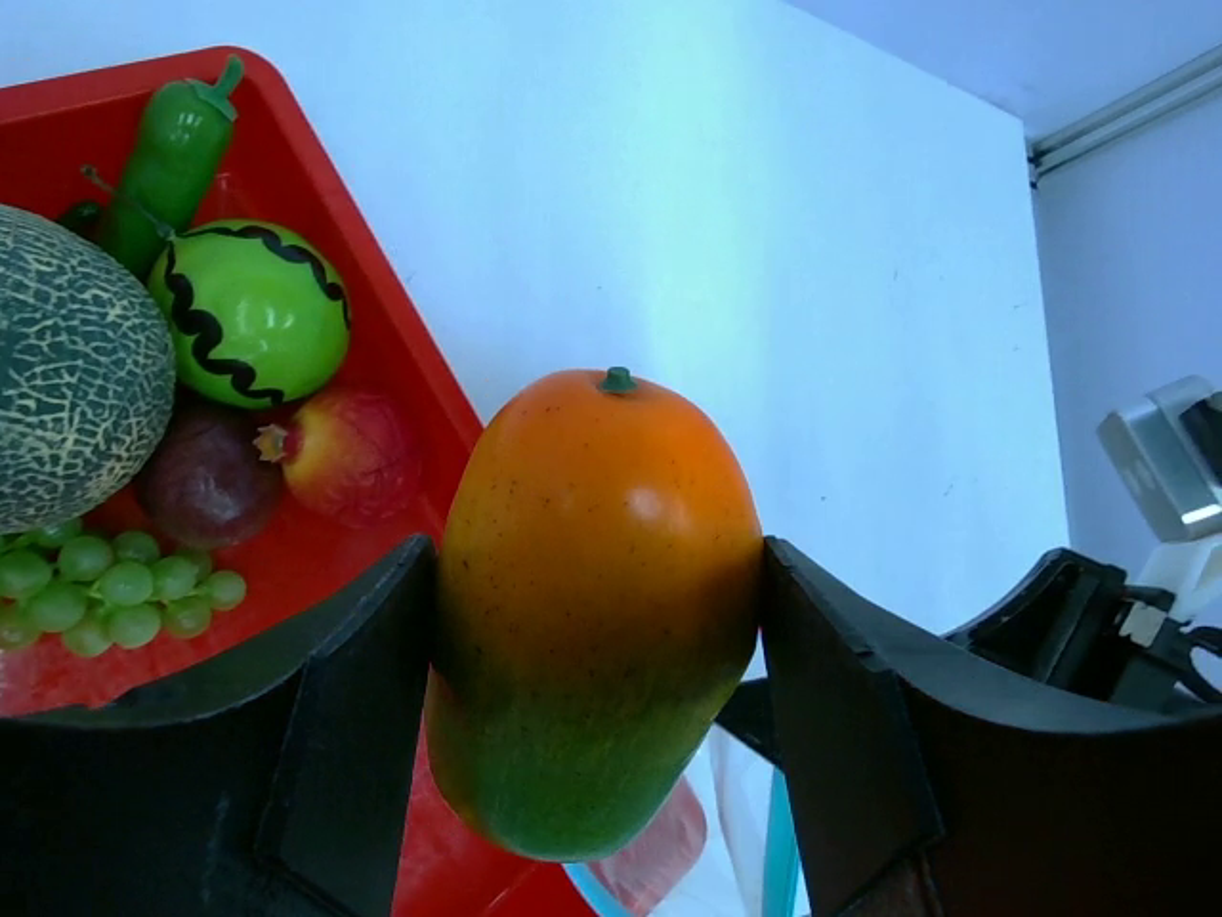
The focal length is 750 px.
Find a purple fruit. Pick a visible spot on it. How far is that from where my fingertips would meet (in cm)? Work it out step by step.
Where the fingertips would meet: at (604, 562), depth ≈ 14.9 cm
Purple fruit: at (205, 488), depth ≈ 30.8 cm
Ahead = object depth - fingertip depth = 30.8 - 14.9 = 15.9 cm
Right of the fingertips ≈ -16.8 cm
Down from the fingertips ≈ -1.0 cm
Distance = sqrt(ahead^2 + right^2 + down^2) = sqrt(15.9^2 + (-16.8)^2 + (-1.0)^2) = 23.2 cm
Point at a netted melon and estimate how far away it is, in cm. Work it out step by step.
Position in the image: (86, 352)
Opposite edges: (87, 243), (87, 511)
Span in pixels = 511 - 243 = 268 px
Actual span ≈ 9.3 cm
Distance from the camera = focal length * actual span / span in pixels = 750 * 9.3 / 268 = 26.0 cm
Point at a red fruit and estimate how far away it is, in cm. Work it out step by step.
Position in the image: (346, 449)
Opposite edges: (312, 398), (374, 522)
Span in pixels = sqrt((374 - 312)^2 + (522 - 398)^2) = 139 px
Actual span ≈ 6.2 cm
Distance from the camera = focal length * actual span / span in pixels = 750 * 6.2 / 139 = 33.5 cm
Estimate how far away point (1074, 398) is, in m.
0.782
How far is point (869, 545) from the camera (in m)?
0.568
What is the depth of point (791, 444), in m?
0.545
